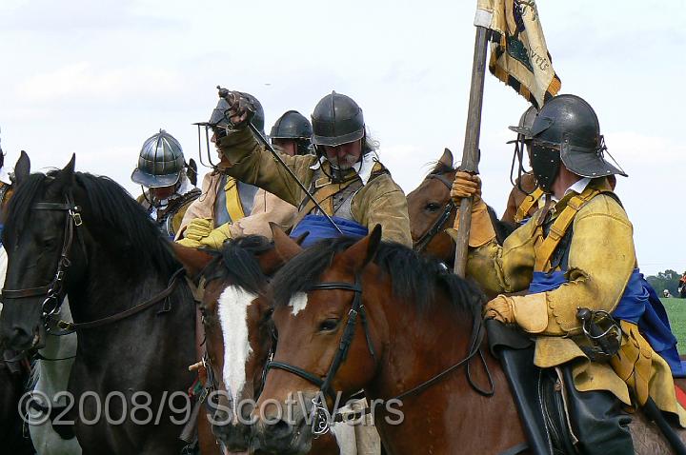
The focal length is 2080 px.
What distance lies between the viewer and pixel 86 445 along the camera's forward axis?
48.1ft

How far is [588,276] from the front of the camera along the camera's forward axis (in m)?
10.6

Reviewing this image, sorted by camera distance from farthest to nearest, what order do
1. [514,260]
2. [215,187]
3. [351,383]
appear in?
[215,187], [514,260], [351,383]

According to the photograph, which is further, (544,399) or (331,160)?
(331,160)

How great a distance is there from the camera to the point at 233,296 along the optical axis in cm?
1236

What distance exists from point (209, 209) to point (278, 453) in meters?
8.39

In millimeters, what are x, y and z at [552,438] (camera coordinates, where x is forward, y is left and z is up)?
(10602, -1065, -1075)

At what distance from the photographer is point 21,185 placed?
1441cm

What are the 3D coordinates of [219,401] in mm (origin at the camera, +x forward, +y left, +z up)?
(11703, 694, -978)

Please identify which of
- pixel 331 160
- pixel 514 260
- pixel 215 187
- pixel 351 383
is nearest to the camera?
pixel 351 383

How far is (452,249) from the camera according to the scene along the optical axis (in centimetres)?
2047

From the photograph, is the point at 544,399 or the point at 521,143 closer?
the point at 544,399

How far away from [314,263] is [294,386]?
2.42 ft

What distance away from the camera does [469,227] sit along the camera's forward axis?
12719 mm

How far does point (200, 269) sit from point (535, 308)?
3.31 meters

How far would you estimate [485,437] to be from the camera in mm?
10508

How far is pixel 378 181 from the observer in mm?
14367

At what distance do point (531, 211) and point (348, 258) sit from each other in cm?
1081

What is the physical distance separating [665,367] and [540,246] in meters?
1.00

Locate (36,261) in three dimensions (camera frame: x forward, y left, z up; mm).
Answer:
(13969, 2056, -227)

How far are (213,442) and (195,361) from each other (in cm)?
127

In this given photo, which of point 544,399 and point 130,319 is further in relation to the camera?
point 130,319

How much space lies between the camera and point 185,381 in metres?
14.5
